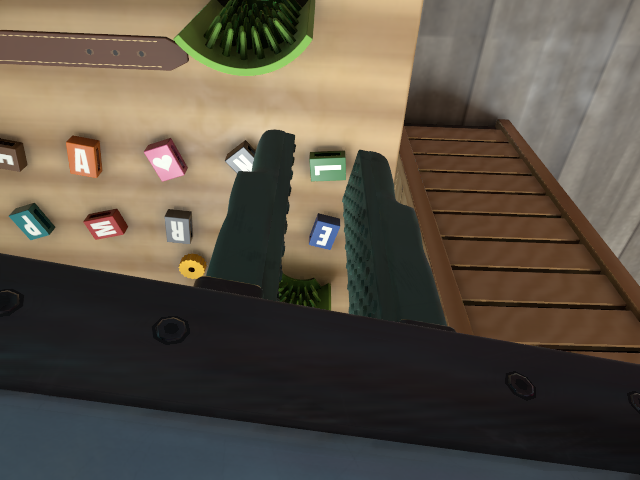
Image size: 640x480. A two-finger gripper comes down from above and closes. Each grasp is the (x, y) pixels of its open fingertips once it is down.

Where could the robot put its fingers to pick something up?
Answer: [[58, 149], [114, 160]]

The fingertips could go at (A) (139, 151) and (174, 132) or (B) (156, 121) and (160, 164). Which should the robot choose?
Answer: A

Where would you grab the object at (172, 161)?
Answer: [[144, 165], [191, 150]]

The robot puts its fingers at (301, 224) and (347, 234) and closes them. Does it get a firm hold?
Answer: Yes

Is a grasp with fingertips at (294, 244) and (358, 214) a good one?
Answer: Yes

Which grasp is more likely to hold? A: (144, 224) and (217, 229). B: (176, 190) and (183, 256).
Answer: A

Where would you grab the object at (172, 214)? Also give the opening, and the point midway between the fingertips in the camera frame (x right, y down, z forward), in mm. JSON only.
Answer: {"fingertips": [[157, 222], [204, 227]], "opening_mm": 44, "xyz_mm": [-131, -14, 425]}

